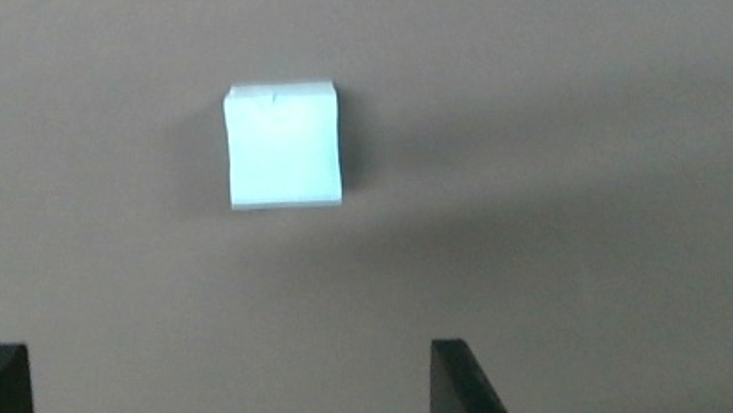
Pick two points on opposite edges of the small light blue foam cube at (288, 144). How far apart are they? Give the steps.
Actual span ~ 5.7 cm
Edges: (229, 147), (337, 142)
Span in pixels = sqrt((337 - 229)**2 + (147 - 142)**2) = 108 px
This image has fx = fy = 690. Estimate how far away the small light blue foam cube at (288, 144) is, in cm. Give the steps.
Depth = focal length * actual span / span in pixels = 690 * 5.7 / 108 = 36.4 cm
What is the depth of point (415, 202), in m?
0.43
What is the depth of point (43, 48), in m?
0.42
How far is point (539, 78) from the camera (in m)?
0.41
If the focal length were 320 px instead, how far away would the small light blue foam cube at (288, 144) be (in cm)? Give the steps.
Depth = focal length * actual span / span in pixels = 320 * 5.7 / 108 = 16.9 cm
